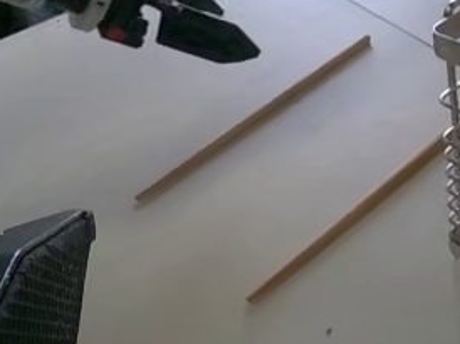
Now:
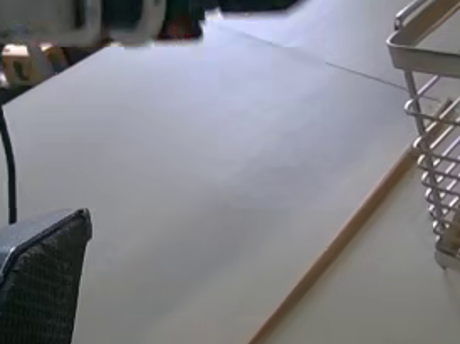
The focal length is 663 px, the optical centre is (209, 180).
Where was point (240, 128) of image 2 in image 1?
[287, 76]
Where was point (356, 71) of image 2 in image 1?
[416, 36]
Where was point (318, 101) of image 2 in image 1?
[370, 62]
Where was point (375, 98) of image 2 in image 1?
[427, 68]
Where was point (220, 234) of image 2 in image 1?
[246, 181]
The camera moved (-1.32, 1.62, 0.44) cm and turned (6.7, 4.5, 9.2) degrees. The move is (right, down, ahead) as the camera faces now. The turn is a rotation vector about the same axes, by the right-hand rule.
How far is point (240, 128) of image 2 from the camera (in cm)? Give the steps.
In image 1: (287, 76)
Lens distortion: small
Without the rotation = (287, 76) rotated by (-6.7, -4.5, -9.2) degrees = (223, 148)
Parallax in y = 148 - 128 = 20 px
Pixels from centre = 148 - 180 = -32 px
Depth = (focal length * move down - pixels from centre * move ahead) / parallax = (663 * 1.62 - (-32) * 0.44) / 20 = (1074.06 - (-14.08)) / 20 = 1088.14 / 20 = 54.4 cm
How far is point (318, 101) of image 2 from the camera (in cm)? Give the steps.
In image 1: (370, 62)
Lens distortion: small
Without the rotation = (370, 62) rotated by (-6.7, -4.5, -9.2) degrees = (300, 122)
Parallax in y = 122 - 101 = 21 px
Pixels from centre = 122 - 180 = -58 px
Depth = (focal length * move down - pixels from centre * move ahead) / parallax = (663 * 1.62 - (-58) * 0.44) / 21 = (1074.06 - (-25.52)) / 21 = 1099.58 / 21 = 52.4 cm
